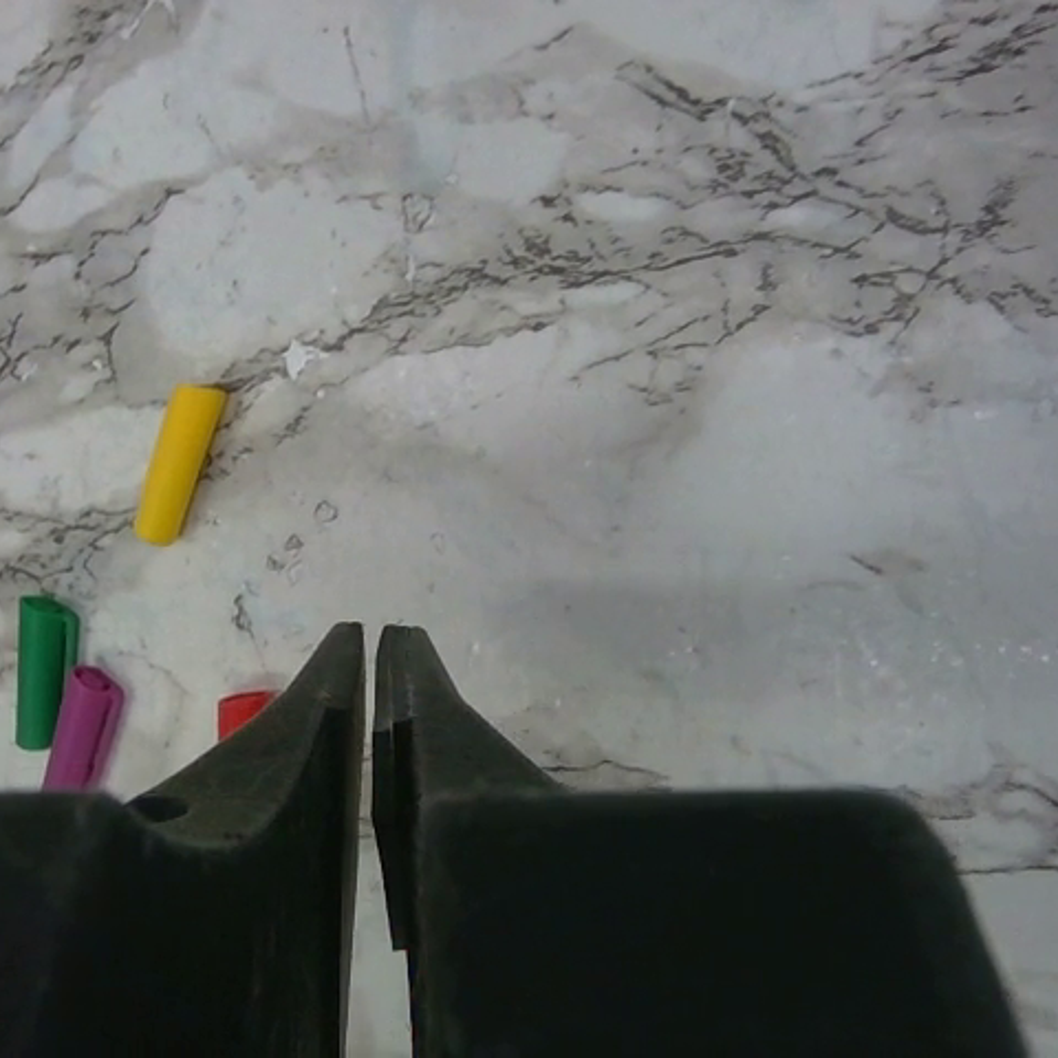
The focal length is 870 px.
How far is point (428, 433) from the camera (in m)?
0.200
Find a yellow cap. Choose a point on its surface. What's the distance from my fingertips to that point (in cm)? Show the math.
Where the fingertips would meet: pixel (374, 640), depth ≈ 14.9 cm
Yellow cap: pixel (197, 406), depth ≈ 20.5 cm
Forward = object depth − fingertip depth = 20.5 − 14.9 = 5.6 cm
Right of the fingertips ≈ -4.4 cm
Down from the fingertips ≈ -4.8 cm
Total distance = √(forward² + right² + down²) = √(5.6² + (-4.4)² + (-4.8)²) = 8.6 cm
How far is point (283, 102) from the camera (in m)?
0.199
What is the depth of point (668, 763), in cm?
19.5
